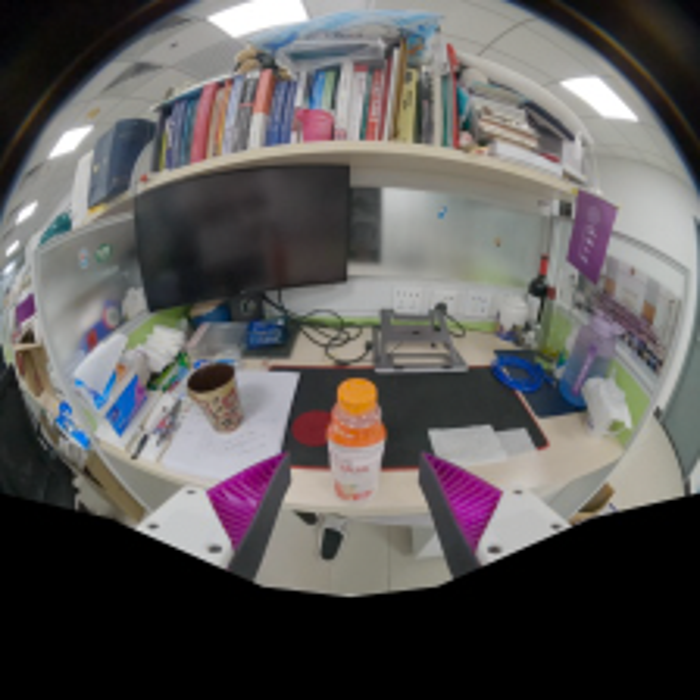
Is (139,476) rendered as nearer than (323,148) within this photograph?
No

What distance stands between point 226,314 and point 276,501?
76.4 cm

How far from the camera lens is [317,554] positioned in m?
0.956

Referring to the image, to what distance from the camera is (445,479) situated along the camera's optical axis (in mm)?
113

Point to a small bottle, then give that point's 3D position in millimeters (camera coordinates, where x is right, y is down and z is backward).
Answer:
(357, 442), at (6, 98, -274)

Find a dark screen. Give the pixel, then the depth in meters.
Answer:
(245, 229), 0.575 meters

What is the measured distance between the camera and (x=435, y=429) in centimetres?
47.0

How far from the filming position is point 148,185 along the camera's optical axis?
16.25 inches

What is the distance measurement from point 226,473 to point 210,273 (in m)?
0.475

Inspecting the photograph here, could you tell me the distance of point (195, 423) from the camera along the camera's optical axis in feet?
1.497

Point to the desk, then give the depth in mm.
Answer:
(470,417), 494 mm

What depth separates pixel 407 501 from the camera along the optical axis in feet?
1.146

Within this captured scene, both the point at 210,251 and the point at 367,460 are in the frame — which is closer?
the point at 367,460

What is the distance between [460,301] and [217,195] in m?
0.740

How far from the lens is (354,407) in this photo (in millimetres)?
262

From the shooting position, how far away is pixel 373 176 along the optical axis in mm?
645

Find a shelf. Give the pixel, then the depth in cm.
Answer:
(314, 157), 46.7 cm

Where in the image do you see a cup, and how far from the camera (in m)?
[217, 395], 0.390 m

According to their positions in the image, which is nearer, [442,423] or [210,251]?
[442,423]

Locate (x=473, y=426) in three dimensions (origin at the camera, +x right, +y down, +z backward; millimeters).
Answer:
(232, 149, -470)

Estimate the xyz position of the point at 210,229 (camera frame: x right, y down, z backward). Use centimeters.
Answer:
(-33.5, -28.3, -54.3)

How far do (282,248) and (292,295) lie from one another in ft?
0.625
